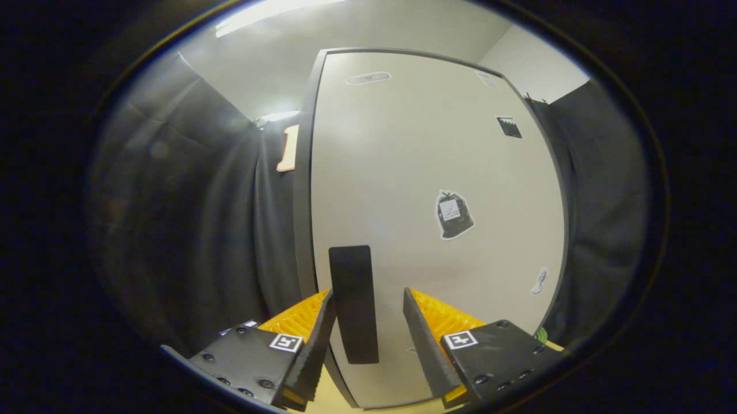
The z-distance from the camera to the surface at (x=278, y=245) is 66.3 centimetres.
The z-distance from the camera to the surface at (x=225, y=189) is 56.5 centimetres.
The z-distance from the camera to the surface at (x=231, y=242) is 57.0 centimetres.
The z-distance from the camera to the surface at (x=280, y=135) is 73.5 centimetres.
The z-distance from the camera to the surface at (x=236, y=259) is 57.3 centimetres.
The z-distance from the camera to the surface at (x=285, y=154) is 70.4 centimetres.
